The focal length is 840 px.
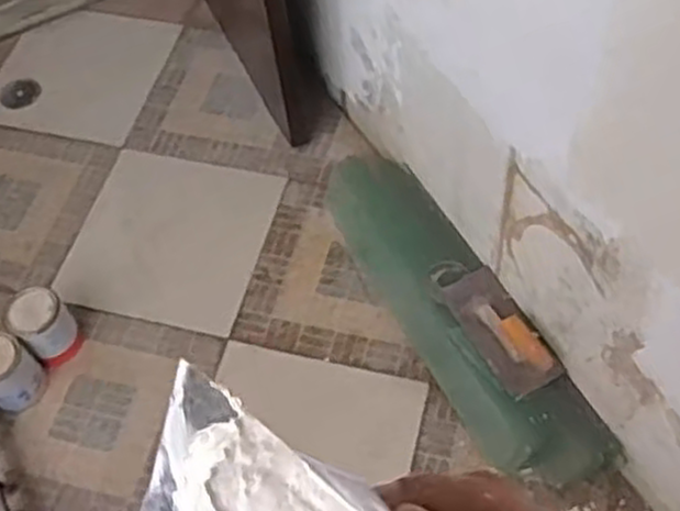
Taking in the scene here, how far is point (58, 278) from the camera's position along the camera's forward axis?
1.719m

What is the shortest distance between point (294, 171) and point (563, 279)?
0.715 metres

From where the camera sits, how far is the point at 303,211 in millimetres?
1768

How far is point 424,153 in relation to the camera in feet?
5.296

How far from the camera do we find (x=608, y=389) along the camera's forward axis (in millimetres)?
1324

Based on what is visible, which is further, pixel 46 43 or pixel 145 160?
pixel 46 43

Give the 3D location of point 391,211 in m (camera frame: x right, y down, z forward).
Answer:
(0.105, -0.089, 1.705)

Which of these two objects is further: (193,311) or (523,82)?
(193,311)

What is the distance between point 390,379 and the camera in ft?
5.156

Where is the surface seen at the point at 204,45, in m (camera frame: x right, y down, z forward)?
(-0.325, -0.505, 2.031)

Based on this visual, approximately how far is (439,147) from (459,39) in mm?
335

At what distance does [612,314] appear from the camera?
1.214 m

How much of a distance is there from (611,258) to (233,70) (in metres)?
1.137

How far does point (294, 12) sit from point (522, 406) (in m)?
0.920

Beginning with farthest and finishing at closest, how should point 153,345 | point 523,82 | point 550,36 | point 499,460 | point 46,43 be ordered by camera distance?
point 46,43
point 153,345
point 499,460
point 523,82
point 550,36

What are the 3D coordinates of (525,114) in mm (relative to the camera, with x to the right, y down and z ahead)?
(258, -195, 1163)

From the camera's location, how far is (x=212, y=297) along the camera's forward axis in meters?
1.691

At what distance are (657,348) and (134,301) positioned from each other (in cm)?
100.7

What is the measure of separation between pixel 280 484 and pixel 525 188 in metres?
1.041

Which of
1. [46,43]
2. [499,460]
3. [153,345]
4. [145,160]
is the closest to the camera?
[499,460]

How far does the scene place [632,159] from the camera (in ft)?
3.263

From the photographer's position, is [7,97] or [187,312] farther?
[7,97]

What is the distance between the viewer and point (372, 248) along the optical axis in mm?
1696
